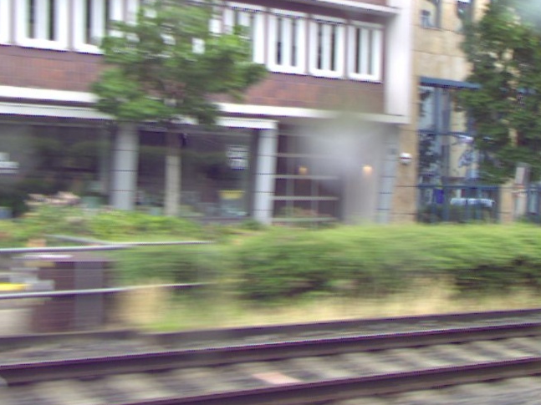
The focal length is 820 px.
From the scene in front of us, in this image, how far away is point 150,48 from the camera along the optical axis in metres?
21.8

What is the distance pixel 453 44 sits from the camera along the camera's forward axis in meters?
28.6

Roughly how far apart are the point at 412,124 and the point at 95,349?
21927 mm

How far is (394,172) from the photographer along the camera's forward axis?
89.4ft

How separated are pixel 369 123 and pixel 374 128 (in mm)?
260

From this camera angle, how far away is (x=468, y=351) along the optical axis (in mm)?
8732

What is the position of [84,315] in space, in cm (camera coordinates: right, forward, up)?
(-190, 823, -111)

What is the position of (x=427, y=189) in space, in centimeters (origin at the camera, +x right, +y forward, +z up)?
(521, 2838, 39)

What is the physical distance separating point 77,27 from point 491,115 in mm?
12970

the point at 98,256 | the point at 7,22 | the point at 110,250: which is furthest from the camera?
the point at 7,22

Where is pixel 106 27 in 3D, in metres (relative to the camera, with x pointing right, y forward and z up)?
(-3.54, 17.52, 3.63)

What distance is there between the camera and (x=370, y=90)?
26.5 meters

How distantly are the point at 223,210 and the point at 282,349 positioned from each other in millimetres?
15592

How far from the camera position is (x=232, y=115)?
74.3ft

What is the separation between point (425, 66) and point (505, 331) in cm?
1900

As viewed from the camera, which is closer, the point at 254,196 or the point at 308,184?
the point at 254,196

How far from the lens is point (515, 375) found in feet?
24.6

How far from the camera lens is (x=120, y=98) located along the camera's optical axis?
55.6 feet

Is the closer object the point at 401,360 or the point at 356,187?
the point at 401,360

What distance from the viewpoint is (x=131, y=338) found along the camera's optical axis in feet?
26.8

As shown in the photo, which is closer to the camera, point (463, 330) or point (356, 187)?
point (463, 330)

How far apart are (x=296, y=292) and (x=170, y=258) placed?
1.65 m

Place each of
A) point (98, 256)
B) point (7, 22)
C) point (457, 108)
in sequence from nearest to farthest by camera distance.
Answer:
point (98, 256) < point (7, 22) < point (457, 108)
